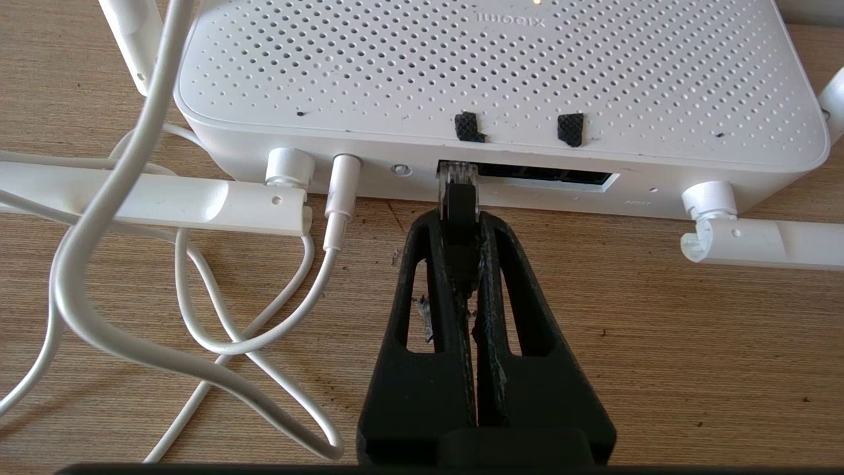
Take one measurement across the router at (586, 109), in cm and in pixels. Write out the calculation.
Physical size ≈ 19.5 cm
Edge pixels: (180, 109), (820, 109)
Size in pixels = 820 − 180 = 640 px
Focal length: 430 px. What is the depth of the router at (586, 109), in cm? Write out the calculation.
Depth = focal length × physical size ÷ size in pixels = 430 × 19.5 ÷ 640 = 13.1 cm
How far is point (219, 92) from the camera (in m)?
0.12
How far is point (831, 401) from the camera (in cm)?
13.0
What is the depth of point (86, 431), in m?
0.11
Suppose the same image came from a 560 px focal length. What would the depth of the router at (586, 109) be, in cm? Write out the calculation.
Depth = focal length × physical size ÷ size in pixels = 560 × 19.5 ÷ 640 = 17.1 cm
